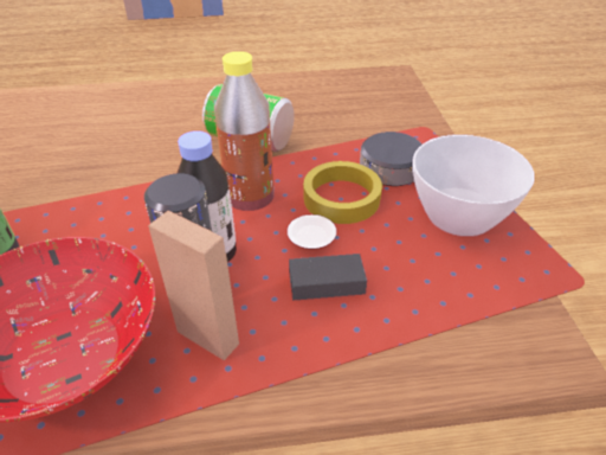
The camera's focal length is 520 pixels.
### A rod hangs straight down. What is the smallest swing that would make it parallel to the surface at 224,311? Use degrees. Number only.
0

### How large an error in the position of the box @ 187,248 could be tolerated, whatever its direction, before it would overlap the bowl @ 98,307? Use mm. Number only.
9

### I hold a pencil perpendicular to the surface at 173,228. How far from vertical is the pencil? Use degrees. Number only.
0

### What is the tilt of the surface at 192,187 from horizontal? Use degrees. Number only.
1

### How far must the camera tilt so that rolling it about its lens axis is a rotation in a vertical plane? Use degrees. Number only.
42

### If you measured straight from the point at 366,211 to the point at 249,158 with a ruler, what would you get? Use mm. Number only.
151

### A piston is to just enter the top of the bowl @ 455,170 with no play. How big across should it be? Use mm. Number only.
128

